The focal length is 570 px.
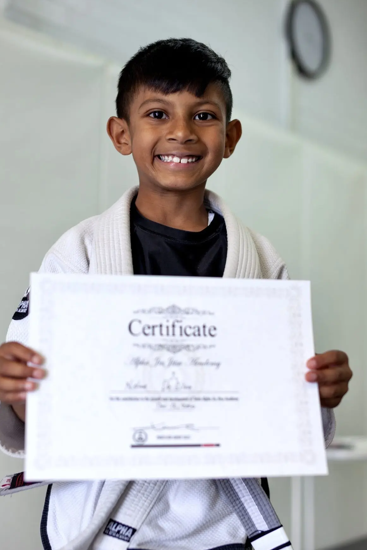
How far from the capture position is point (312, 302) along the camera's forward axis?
245 centimetres

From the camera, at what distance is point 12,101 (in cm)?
151

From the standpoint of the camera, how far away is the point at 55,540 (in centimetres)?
83

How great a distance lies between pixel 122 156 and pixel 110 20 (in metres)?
0.61

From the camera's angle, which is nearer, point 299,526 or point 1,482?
point 1,482

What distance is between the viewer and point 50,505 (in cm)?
87

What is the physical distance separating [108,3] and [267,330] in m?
1.67

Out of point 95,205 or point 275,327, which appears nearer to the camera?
point 275,327

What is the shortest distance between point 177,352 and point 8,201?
95 cm

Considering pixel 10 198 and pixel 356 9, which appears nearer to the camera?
pixel 10 198

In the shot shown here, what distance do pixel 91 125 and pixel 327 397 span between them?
1.18 m

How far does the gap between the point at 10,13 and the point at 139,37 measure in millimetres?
539

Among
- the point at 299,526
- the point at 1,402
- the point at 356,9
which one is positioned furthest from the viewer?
the point at 356,9

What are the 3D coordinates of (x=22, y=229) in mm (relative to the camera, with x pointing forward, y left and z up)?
(1515, 425, 121)

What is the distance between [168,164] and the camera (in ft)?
3.16

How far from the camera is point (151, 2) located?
2.18 meters

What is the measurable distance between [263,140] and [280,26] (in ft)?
2.74

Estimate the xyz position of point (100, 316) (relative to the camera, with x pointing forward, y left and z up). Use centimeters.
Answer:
(71, 10, -5)

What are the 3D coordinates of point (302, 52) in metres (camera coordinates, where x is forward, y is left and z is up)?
(2.80, -0.58, 1.09)

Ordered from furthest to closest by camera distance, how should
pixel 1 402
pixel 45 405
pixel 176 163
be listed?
pixel 176 163 → pixel 1 402 → pixel 45 405

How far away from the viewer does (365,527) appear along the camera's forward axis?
2801 mm

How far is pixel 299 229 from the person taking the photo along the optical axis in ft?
7.92

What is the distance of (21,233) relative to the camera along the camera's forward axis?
1.51 meters
